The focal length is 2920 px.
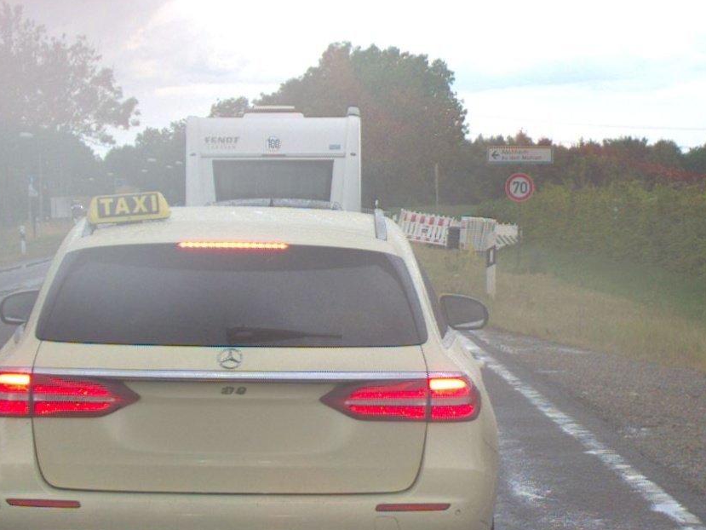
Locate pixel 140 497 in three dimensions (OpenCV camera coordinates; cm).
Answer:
(-67, 73, 925)

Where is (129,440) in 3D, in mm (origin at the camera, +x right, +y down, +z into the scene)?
(-710, 551, 9257)

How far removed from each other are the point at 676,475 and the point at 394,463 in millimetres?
7037

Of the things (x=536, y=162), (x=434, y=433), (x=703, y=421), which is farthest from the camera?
(x=536, y=162)

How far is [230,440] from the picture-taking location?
9.30 m

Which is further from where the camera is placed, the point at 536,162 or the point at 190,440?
the point at 536,162

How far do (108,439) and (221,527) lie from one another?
1.50 feet

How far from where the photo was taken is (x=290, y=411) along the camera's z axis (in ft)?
30.3

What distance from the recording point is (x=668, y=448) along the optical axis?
59.8ft

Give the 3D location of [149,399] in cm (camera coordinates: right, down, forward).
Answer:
(-65, 42, 926)

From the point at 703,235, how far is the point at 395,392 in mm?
47933

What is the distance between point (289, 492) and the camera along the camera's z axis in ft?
30.3

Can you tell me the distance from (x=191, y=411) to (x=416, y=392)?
2.37 feet

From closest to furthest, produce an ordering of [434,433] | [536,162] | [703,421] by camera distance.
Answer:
1. [434,433]
2. [703,421]
3. [536,162]

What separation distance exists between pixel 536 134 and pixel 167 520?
175 feet

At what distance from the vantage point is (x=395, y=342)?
366 inches

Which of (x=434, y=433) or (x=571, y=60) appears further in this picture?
(x=571, y=60)

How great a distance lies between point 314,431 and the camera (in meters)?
9.28

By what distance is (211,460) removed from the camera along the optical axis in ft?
30.3

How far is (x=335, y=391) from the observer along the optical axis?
929cm

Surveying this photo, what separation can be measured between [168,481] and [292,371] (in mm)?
524

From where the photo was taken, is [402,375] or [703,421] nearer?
[402,375]

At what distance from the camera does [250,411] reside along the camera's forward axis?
9.27m
